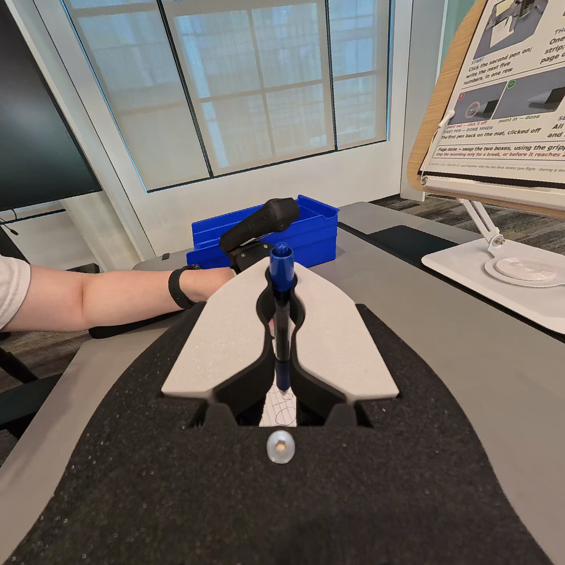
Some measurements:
- Report the depth value at the spot at pixel (354, 170).
(A) 1.7 meters
(B) 3.0 meters
- B
- Report the depth value at the spot at pixel (309, 177).
(A) 2.9 meters
(B) 21.5 meters
(C) 5.7 meters
(D) 11.1 meters
- A
- Report the depth value at the spot at pixel (344, 148).
(A) 21.1 meters
(B) 5.7 meters
(C) 11.0 meters
(D) 3.0 meters
- D
- Report the depth value at the spot at pixel (179, 6).
(A) 2.9 meters
(B) 1.4 meters
(C) 2.0 meters
(D) 1.0 meters
- C
